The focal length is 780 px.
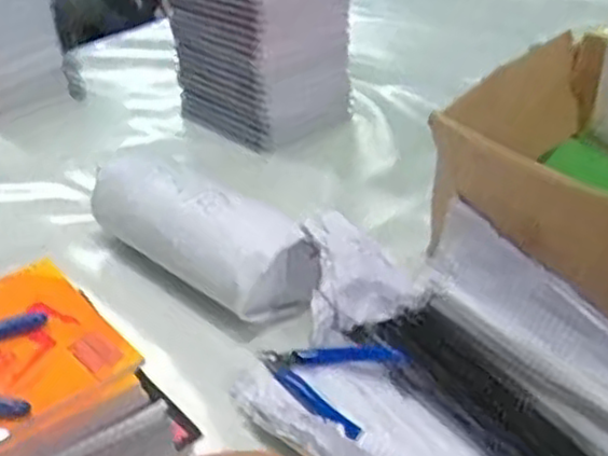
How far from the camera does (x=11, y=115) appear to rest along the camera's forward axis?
3.667ft

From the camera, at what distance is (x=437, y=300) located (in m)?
0.712

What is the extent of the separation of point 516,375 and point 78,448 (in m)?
0.358

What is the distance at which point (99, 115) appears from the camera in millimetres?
1175

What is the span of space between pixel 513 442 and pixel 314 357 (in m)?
0.168

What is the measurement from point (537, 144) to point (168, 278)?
0.414 meters

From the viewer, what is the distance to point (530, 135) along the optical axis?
841 millimetres

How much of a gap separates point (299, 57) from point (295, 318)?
39.1cm

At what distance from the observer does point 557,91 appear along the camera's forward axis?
2.618ft

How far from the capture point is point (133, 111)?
117.2cm

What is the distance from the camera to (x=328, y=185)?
38.37 inches

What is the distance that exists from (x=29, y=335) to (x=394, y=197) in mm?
539

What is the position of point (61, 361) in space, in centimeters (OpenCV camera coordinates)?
(-15.4, 8.5, 48.2)

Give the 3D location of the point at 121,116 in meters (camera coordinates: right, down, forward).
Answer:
(-0.282, -0.172, 1.181)

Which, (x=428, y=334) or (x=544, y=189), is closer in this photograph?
(x=544, y=189)

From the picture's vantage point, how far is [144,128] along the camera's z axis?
1.123 m

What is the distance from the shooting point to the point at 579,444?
0.586m

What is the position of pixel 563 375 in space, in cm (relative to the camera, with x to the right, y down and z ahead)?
(20.0, 11.5, 63.5)

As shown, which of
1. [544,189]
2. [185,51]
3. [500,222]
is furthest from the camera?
[185,51]

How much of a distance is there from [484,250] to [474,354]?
9.4 cm

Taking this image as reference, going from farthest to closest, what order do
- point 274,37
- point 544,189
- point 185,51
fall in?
point 185,51 → point 274,37 → point 544,189

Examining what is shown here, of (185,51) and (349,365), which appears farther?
(185,51)

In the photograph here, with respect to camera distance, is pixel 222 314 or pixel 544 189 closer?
pixel 544 189
